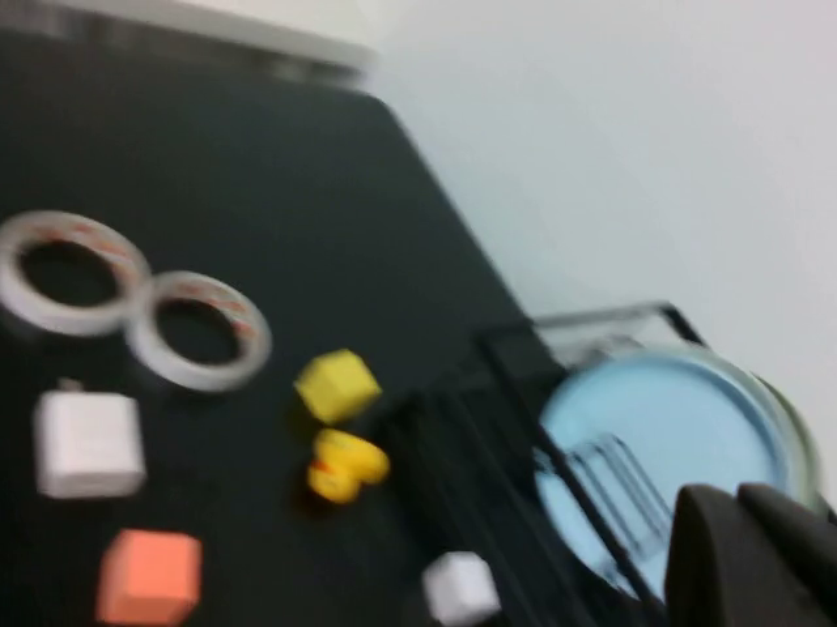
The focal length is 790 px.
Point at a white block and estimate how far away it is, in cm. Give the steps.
Pixel: (88, 443)
Edges: (89, 392), (89, 498)
Span in pixels = 498 - 392 = 106 px
True span: about 5.8 cm
Distance from the camera = focal length * true span / span in pixels = 790 * 5.8 / 106 = 43.2 cm
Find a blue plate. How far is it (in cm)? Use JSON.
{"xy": [653, 433], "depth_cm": 62.1}
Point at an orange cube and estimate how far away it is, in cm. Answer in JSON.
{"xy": [148, 574], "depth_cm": 39.3}
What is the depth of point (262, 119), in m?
0.747
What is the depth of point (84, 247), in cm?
54.2
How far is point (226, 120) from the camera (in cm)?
71.5
